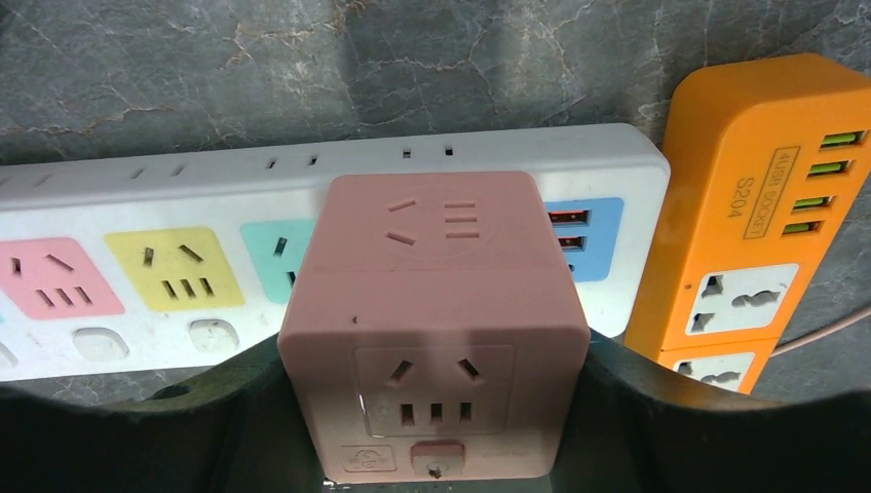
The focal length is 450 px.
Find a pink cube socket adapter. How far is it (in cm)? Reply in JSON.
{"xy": [437, 339], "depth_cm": 8.2}
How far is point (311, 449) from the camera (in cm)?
10.3
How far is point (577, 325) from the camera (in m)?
0.082
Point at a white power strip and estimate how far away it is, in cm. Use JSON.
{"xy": [155, 205], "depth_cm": 12.9}
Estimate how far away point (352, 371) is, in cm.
8.6
